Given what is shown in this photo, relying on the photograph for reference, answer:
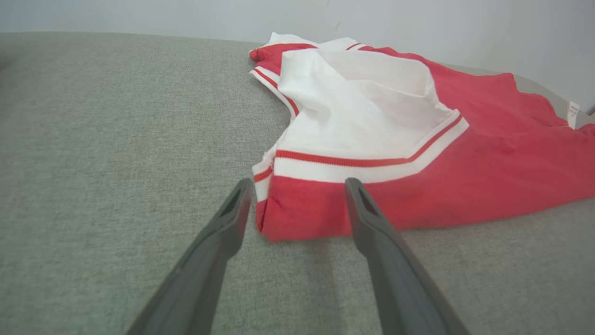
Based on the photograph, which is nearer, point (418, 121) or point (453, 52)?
point (418, 121)

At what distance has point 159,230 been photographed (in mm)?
115

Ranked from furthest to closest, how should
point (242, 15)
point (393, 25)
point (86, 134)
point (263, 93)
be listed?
point (393, 25)
point (242, 15)
point (263, 93)
point (86, 134)

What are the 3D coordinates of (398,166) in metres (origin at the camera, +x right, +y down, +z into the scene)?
(0.066, -0.001, 0.150)

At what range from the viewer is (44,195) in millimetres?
115

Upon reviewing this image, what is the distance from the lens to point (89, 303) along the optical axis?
9.1 centimetres

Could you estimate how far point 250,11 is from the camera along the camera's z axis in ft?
1.479

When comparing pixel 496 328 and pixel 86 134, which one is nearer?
pixel 496 328

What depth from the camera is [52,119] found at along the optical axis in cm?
15.0

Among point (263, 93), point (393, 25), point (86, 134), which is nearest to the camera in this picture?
point (86, 134)

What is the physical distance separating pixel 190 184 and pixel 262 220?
0.165 ft

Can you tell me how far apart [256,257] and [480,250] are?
0.141 m

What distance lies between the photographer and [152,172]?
135mm

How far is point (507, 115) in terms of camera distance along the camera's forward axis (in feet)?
0.827

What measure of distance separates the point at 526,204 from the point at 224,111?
25.0 centimetres

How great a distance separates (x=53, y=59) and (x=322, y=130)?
10.24 inches

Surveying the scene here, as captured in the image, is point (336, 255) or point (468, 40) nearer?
point (336, 255)

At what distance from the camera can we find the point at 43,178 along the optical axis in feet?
0.397

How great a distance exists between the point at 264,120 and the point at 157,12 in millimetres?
408

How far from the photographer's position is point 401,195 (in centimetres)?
14.3

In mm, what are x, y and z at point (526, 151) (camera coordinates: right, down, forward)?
(218, -16, 214)

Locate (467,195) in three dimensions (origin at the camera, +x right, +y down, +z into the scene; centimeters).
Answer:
(12.1, 2.0, 16.1)
